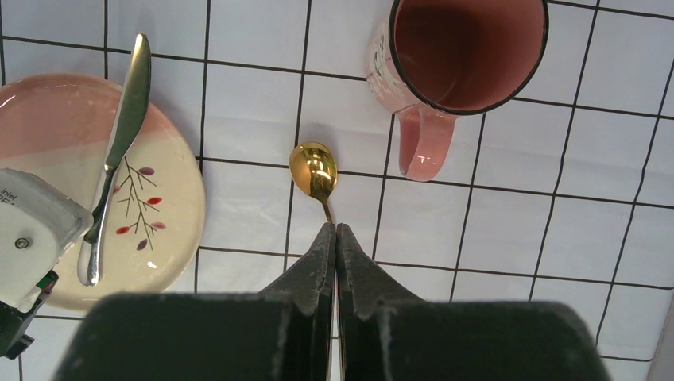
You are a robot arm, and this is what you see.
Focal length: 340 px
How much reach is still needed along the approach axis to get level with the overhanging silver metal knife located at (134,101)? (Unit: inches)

Approximately 5.9in.

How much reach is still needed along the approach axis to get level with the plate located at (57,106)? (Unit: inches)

Approximately 5.9in.

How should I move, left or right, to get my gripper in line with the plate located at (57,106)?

Confirmed: left.

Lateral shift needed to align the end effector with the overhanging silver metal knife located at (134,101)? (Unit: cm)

Around 16.6cm left.

